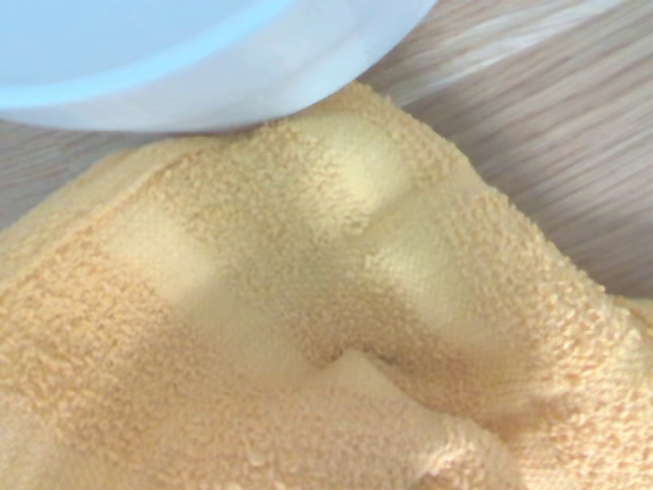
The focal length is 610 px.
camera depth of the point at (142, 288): 6 in
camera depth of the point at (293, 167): 6 in
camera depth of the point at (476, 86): 6 in
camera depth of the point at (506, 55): 6 in
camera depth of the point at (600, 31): 6 in
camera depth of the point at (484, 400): 6 in
